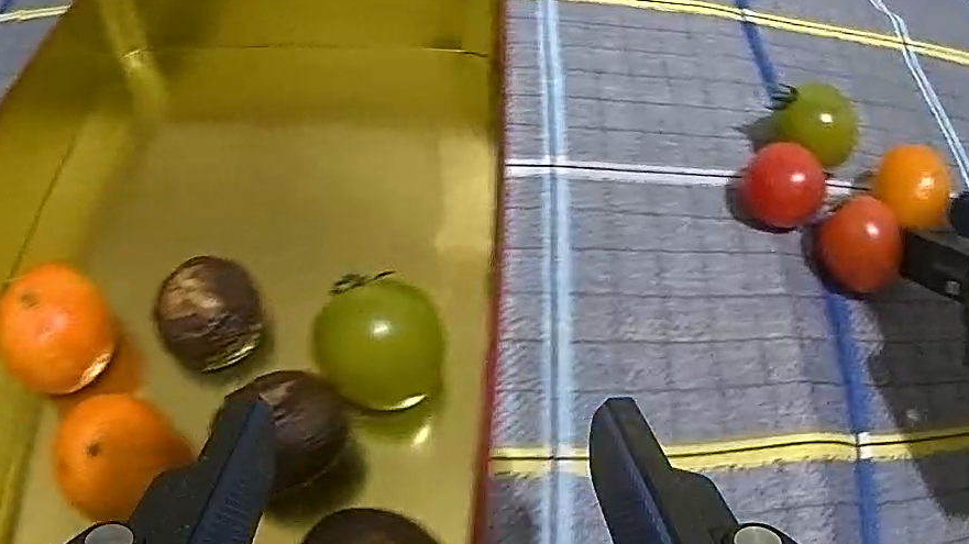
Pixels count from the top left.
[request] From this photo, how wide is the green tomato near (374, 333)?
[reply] 0.035m
